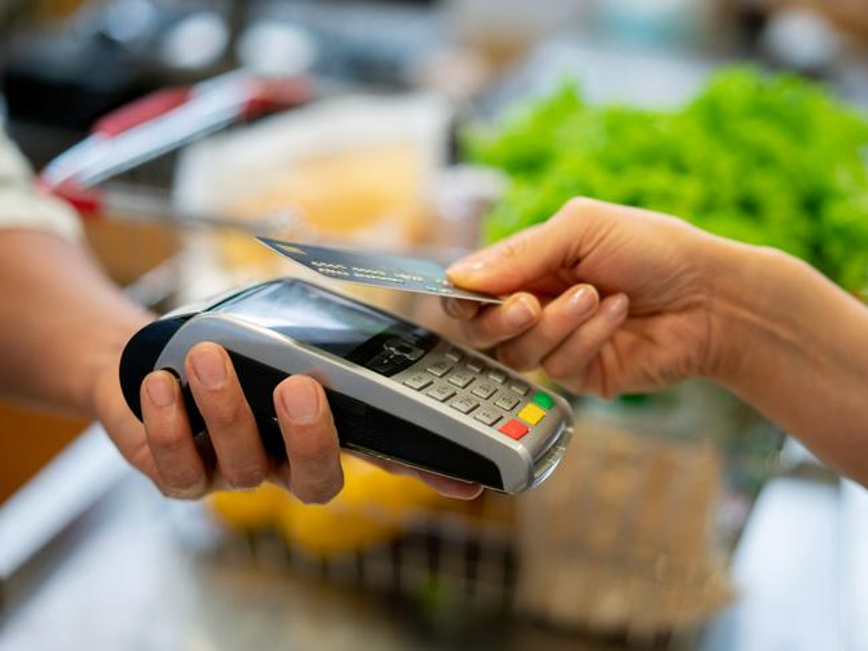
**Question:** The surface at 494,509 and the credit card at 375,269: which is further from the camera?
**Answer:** surface at 494,509

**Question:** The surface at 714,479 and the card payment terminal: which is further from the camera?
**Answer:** surface at 714,479

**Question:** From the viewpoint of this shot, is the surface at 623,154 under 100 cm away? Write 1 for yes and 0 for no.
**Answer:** 1

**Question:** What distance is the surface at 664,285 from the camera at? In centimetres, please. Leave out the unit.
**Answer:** 58.5

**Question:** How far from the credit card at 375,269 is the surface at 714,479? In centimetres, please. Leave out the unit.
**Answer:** 23.2

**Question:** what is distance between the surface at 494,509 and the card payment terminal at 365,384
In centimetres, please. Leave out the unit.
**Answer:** 23.0

